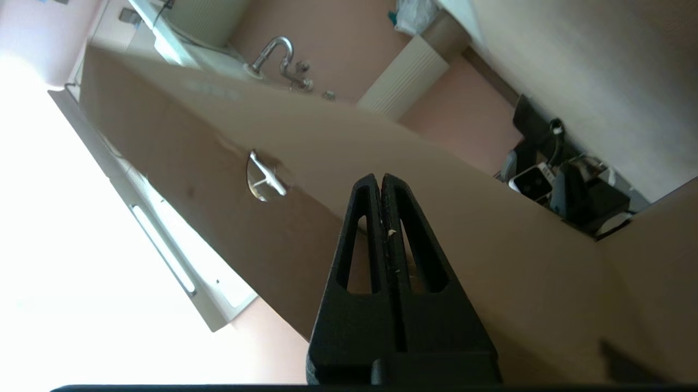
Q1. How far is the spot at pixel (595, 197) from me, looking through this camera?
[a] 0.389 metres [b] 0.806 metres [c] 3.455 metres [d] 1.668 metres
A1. a

